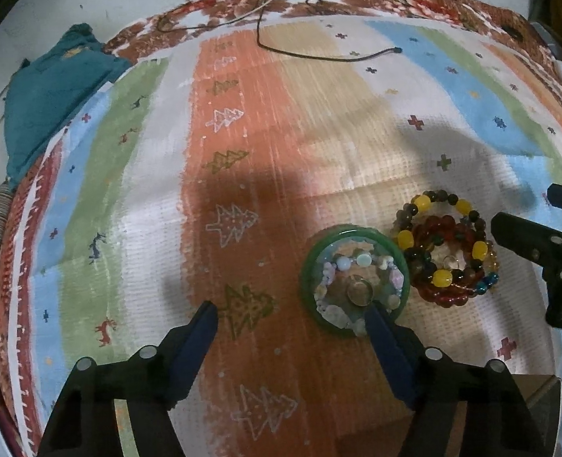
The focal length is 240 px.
Comparing the spot at (395, 122) with the spot at (463, 166), the object at greater depth is the spot at (395, 122).
From the lens, the spot at (357, 233) is about 0.160 metres away.
Of the spot at (447, 362) and the spot at (485, 338), the one nearer the lens is the spot at (447, 362).
The distance from the spot at (357, 233) to the spot at (444, 260) is 0.072 metres.
In this photo, of the spot at (427, 161) and the spot at (444, 260), the one closer to the camera is the spot at (444, 260).
The actual distance between the spot at (485, 338) and the spot at (447, 362) is close to 0.118 metres.
